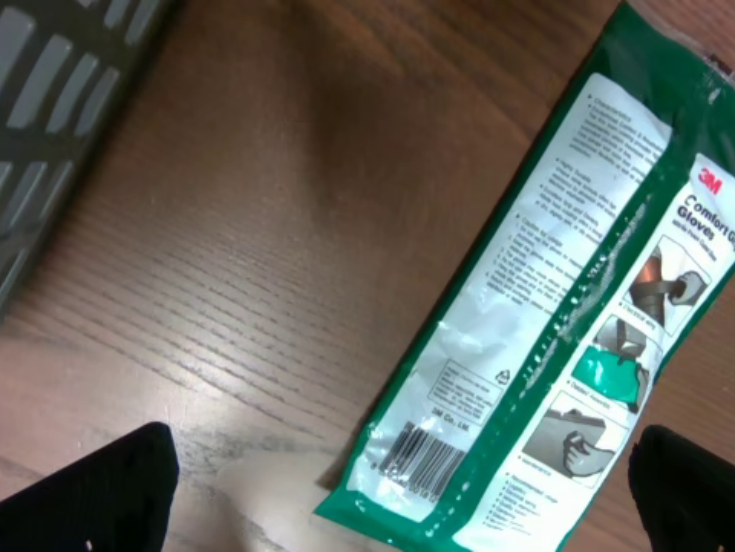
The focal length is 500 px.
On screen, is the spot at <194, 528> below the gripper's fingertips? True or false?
True
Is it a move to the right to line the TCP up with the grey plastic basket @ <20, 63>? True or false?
False
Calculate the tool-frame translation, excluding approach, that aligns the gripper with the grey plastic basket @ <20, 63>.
87 mm left / 66 mm up
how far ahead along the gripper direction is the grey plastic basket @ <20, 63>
Around 52 mm
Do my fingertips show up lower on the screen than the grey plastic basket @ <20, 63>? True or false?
True
